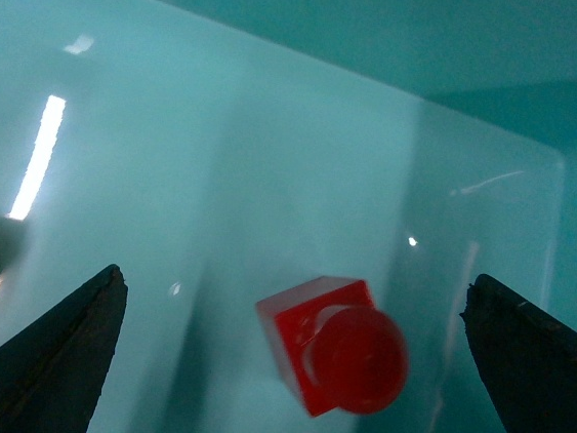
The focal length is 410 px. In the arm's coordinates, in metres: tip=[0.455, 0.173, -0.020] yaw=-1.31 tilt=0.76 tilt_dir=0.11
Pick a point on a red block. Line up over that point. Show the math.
Red block: pixel (337, 346)
Going straight down, the gripper lands at: (259, 289)
Offset right in the picture ≈ 0.008 m
Offset up in the picture ≈ -0.012 m
Picture right, in the arm's axes = (cos(yaw), sin(yaw)) = (cos(-1.31), sin(-1.31)) = (0.258, -0.966)
Picture up, in the arm's axes = (-sin(yaw), cos(yaw)) = (0.966, 0.258)
Move = offset right · picture right + offset up · picture up = 0.008 · (0.258, -0.966) + (-0.012) · (0.966, 0.258) = (-0.010, -0.011) m
Target = tip + move = (0.455, 0.173) + (-0.010, -0.011) = (0.445, 0.162) m
Distance to move = √((-0.010)² + (-0.011)²) = 0.015 m
Lined up before the move (within 0.02 m)? 0.015 < 0.02, so yes
